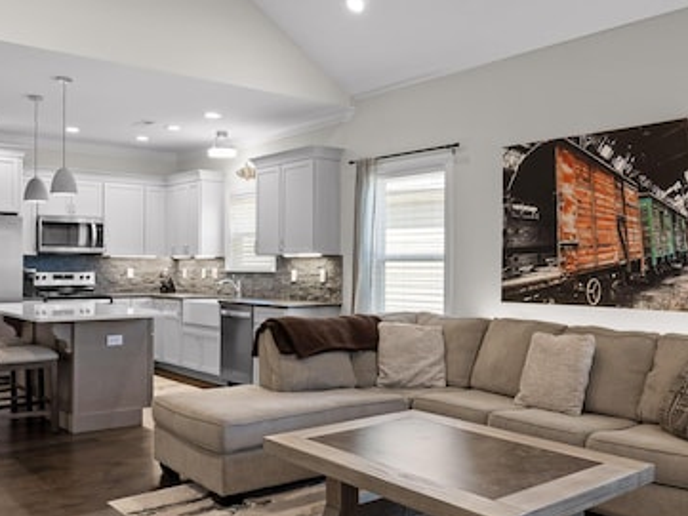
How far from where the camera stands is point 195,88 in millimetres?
5928

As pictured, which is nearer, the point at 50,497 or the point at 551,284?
the point at 50,497

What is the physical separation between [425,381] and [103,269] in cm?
555

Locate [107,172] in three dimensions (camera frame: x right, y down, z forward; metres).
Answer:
(-2.88, -1.04, 8.70)

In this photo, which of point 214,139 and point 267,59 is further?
point 214,139

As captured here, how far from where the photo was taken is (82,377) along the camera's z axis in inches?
212

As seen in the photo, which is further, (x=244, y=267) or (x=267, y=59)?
(x=244, y=267)

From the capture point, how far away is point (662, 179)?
174 inches

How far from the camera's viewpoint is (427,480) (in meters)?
2.72

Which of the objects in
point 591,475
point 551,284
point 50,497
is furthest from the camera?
point 551,284

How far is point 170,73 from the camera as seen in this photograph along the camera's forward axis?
5.47 m

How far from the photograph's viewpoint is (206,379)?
751cm

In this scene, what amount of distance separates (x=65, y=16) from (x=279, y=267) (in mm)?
3483

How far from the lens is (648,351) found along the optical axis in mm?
4101

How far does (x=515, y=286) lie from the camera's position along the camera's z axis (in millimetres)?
5238

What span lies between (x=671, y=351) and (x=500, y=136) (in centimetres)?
210

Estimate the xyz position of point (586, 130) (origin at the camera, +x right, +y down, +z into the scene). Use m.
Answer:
(1.61, -0.85, 4.85)

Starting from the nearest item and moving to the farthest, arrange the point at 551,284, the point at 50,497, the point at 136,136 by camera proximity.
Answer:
the point at 50,497 → the point at 551,284 → the point at 136,136

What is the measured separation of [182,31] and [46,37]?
1.07 metres

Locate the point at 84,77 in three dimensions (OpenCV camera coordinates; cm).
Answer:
(-201, -140, 554)

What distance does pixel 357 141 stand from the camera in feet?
21.7

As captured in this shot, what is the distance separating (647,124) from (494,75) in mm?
1297

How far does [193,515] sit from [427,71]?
386cm
